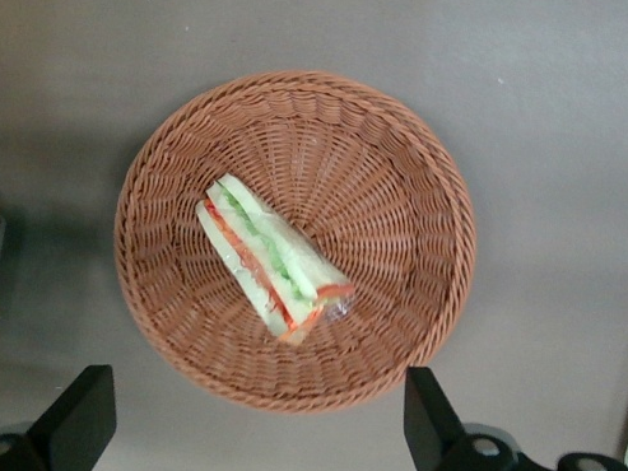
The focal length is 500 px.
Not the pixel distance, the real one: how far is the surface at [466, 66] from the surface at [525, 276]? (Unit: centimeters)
roughly 19.9 cm
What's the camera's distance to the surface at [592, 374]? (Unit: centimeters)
roughly 49.3 cm
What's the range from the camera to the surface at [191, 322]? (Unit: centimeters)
roughly 45.1 cm
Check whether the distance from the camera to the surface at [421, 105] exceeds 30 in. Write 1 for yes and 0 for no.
0
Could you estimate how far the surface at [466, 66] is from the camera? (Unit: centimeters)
roughly 40.9 cm
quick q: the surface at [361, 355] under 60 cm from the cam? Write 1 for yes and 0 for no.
1
